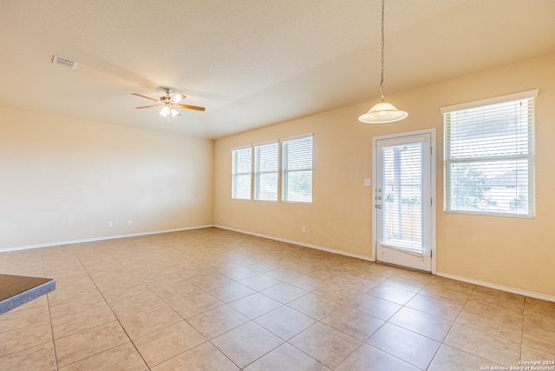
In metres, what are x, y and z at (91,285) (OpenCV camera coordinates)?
(-2.43, 1.30, 3.17)

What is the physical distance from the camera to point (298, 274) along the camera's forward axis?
3627 millimetres

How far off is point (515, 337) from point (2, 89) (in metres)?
7.60

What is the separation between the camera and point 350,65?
348cm

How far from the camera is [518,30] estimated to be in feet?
8.44

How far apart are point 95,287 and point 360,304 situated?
3.28 m

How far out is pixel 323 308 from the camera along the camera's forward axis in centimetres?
262

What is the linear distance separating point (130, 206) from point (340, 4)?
6.23 m

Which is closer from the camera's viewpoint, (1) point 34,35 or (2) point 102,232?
(1) point 34,35

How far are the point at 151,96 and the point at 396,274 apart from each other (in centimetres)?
519

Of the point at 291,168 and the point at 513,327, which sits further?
the point at 291,168

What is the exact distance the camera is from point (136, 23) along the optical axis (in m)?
2.63

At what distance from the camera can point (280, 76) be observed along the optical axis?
3.85 metres

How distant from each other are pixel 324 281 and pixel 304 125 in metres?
3.34

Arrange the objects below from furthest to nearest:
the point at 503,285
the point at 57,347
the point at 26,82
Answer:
the point at 26,82
the point at 503,285
the point at 57,347

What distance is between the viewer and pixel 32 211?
16.3 feet

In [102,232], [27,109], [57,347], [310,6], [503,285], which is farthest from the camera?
[102,232]

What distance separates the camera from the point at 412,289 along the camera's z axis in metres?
3.10

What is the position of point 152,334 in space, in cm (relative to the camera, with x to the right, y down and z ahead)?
(-110, 130, 213)

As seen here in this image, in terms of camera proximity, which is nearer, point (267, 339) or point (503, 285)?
point (267, 339)

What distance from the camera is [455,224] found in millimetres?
3447

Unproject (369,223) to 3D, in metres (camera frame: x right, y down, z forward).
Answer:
(1.63, 0.67, 4.28)

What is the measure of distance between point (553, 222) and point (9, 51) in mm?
7022
